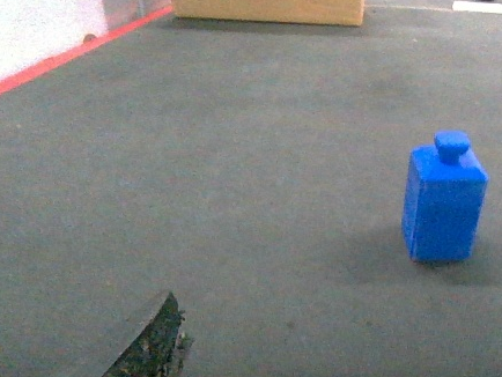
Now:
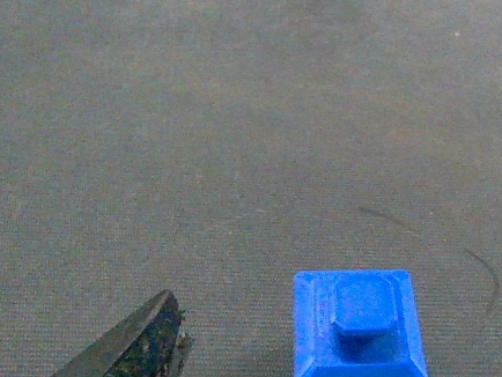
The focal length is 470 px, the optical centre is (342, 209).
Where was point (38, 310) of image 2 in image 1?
[244, 210]
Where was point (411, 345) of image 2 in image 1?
[478, 164]
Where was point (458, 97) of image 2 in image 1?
[483, 130]
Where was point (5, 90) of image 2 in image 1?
[191, 126]
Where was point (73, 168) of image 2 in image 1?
[245, 157]
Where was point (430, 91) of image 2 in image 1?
[464, 127]
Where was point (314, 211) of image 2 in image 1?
[400, 174]
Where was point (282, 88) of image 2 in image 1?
[365, 125]
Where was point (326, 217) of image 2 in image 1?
hidden
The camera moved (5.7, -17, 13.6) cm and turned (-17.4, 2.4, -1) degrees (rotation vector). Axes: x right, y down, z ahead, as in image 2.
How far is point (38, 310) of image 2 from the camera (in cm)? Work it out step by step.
In image 1: (244, 210)
Lens distortion: small
Without the rotation = (244, 210) rotated by (17.4, -2.4, 1) degrees = (219, 60)
Shift in y = 60 − 310 = -250 px
Pixels from centre = 60 − 209 = -149 px
Depth = (focal length × move down − pixels from centre × move ahead) / shift = (470 × (-17) − (-149) × 13.6) / (-250) = (-7990 − (-2026.4)) / (-250) = -5963.6 / (-250) = 23.9 cm
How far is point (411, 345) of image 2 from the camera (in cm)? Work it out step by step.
In image 1: (478, 164)
Lens distortion: small
Without the rotation = (478, 164) rotated by (17.4, -2.4, 1) degrees = (469, 15)
Shift in y = 15 − 345 = -330 px
Pixels from centre = 15 − 209 = -194 px
Depth = (focal length × move down − pixels from centre × move ahead) / shift = (470 × (-17) − (-194) × 13.6) / (-330) = (-7990 − (-2638.4)) / (-330) = -5351.6 / (-330) = 16.2 cm
